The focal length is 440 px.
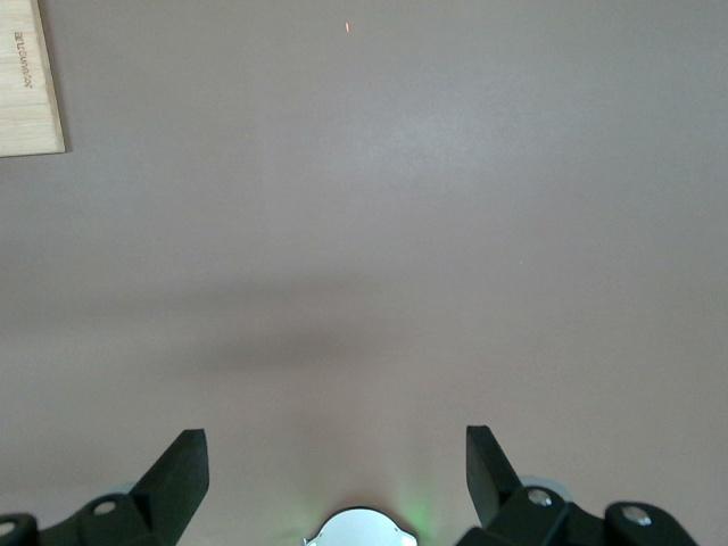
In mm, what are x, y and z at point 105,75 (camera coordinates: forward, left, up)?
(611, 367, 279)

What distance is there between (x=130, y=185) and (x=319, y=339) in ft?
1.176

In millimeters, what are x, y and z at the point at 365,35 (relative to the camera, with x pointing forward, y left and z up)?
(599, 2, 327)

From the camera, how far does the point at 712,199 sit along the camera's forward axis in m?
0.635

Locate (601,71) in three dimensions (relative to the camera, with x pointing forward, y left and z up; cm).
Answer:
(60.4, -32.5, 28.2)

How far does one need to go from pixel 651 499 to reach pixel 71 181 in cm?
104.5

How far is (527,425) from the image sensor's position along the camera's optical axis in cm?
70.4

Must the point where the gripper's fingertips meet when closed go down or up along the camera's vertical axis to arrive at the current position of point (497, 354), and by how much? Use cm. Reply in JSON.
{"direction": "down", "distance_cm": 6.4}

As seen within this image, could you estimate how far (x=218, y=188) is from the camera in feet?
2.095

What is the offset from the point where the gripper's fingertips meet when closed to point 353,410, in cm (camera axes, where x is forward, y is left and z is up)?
(53.8, 1.1, -15.6)

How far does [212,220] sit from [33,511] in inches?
23.34

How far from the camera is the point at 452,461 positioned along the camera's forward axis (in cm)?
71.7

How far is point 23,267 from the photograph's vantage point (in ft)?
2.171

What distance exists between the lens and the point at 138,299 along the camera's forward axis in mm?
670

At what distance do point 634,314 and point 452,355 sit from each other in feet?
0.932

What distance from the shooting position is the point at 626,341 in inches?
26.62

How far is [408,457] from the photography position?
71.6cm

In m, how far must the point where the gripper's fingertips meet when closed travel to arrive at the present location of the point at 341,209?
0.504

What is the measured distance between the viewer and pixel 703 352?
2.224 feet

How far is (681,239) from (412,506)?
595 mm

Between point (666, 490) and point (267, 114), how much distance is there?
870mm

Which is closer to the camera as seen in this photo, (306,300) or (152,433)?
(306,300)

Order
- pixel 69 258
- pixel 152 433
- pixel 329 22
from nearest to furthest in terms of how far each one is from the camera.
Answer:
pixel 329 22
pixel 69 258
pixel 152 433

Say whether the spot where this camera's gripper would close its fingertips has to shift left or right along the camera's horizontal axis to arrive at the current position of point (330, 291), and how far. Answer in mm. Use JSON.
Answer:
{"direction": "left", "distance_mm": 44}

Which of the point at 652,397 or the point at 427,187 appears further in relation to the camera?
the point at 652,397

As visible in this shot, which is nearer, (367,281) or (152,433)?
(367,281)

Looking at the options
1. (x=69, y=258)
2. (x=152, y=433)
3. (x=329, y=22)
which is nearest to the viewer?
(x=329, y=22)
